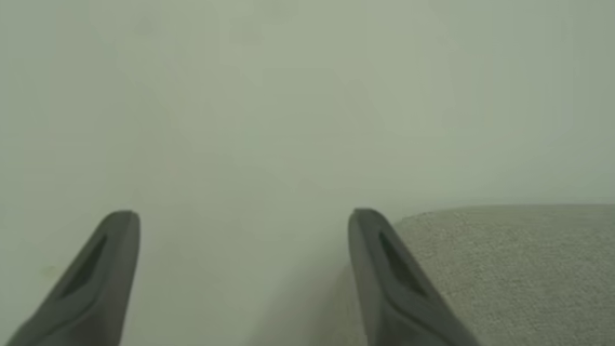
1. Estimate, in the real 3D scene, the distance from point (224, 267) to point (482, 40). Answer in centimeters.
27.8 cm
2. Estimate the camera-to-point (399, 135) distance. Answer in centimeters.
42.1 cm
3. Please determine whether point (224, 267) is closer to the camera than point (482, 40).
no
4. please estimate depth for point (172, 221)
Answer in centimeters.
44.6 cm
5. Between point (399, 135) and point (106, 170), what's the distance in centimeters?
23.7 cm
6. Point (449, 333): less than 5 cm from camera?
no
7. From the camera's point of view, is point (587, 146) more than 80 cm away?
no
